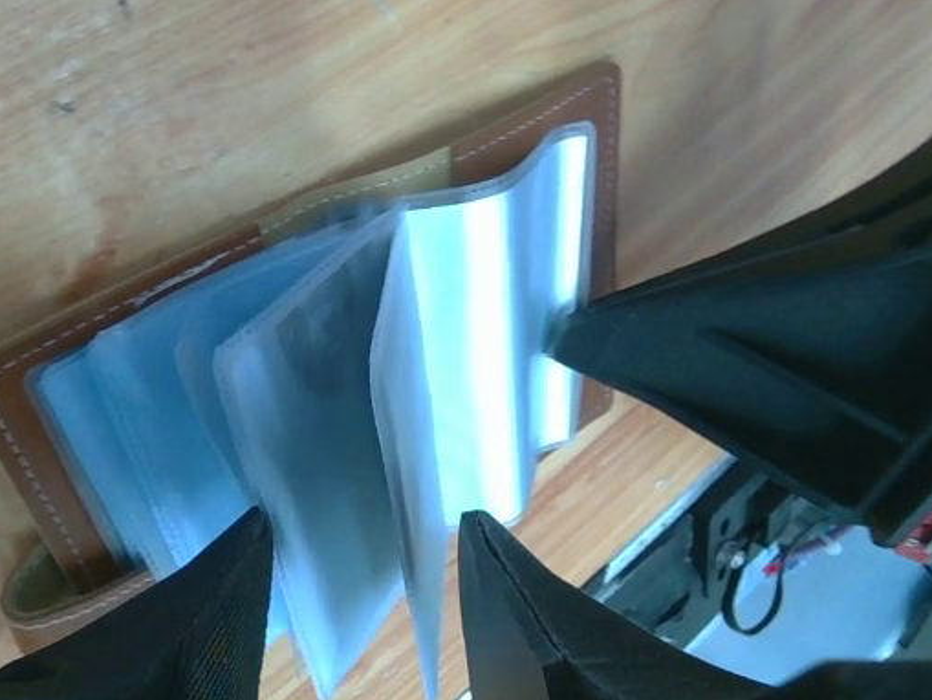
1. Find the distance between the card holder seen at x=77, y=578 and the camera. (Unit: cm) Just the number.
15.3
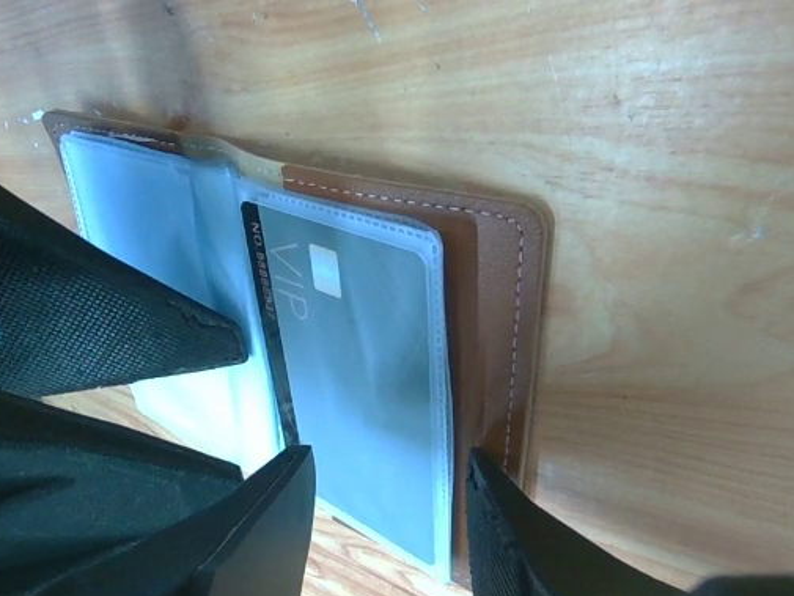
2. Find the distance between the card holder seen at x=492, y=228 and the camera. (Unit: cm) Just the number.
12.5
